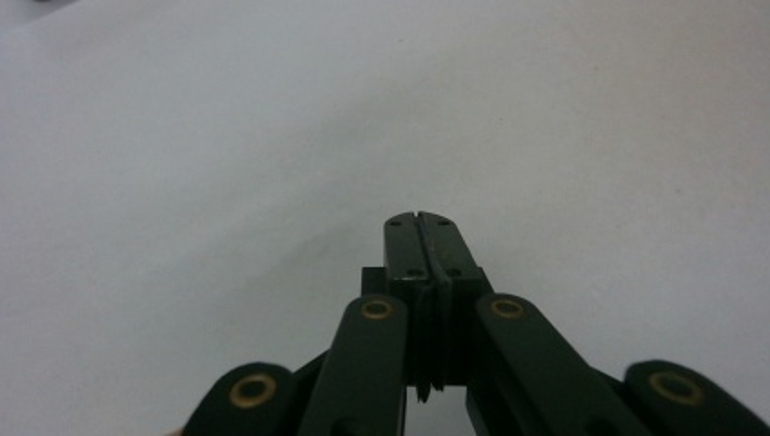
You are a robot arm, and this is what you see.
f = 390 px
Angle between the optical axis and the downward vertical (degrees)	20
